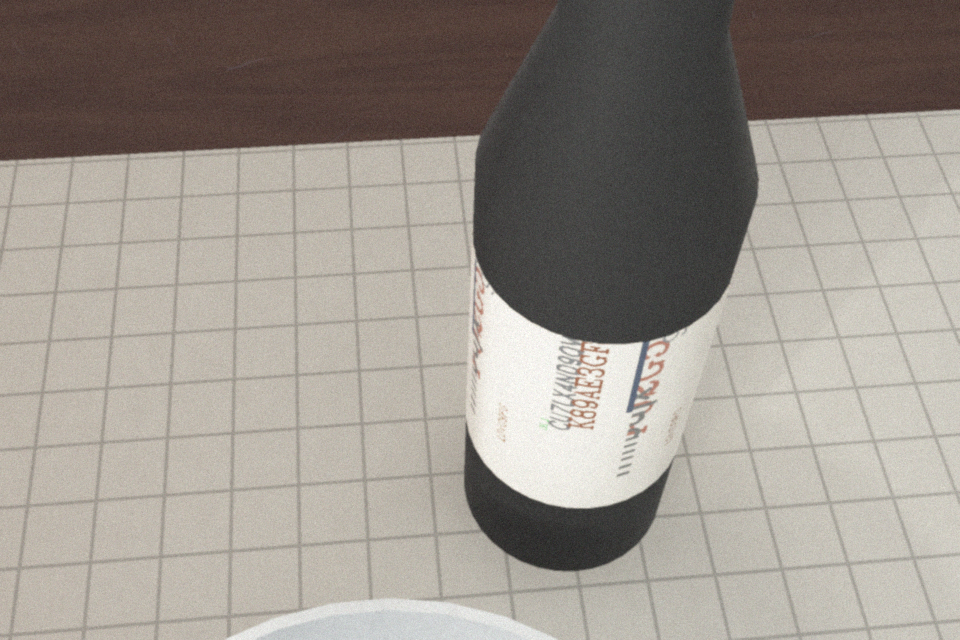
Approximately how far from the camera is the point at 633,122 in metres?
0.218

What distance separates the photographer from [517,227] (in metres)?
0.240

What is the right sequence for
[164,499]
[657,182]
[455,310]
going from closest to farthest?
[657,182]
[164,499]
[455,310]

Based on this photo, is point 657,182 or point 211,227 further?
point 211,227

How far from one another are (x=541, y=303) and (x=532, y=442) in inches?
2.19

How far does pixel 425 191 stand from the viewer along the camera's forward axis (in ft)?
1.421

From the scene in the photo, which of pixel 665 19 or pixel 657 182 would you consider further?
pixel 657 182

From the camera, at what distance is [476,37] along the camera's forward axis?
727 millimetres

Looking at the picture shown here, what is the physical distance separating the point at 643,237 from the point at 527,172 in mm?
26

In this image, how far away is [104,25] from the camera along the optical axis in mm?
691

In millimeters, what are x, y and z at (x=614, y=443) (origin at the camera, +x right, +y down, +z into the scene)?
(32, 30, 290)

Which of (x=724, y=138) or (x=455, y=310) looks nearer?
(x=724, y=138)

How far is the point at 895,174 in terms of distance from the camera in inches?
17.51

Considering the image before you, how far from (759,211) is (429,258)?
0.395 feet

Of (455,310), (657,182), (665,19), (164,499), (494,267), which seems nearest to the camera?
(665,19)

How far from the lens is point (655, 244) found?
0.233m

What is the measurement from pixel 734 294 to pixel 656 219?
0.188m

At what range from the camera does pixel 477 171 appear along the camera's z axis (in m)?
0.251

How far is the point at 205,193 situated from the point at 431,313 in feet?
0.318

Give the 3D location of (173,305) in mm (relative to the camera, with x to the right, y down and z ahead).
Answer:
(-102, -5, 400)

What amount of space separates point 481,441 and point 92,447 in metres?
0.129

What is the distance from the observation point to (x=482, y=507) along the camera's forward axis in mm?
344

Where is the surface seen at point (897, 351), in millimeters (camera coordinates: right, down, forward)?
(138, 10, 397)
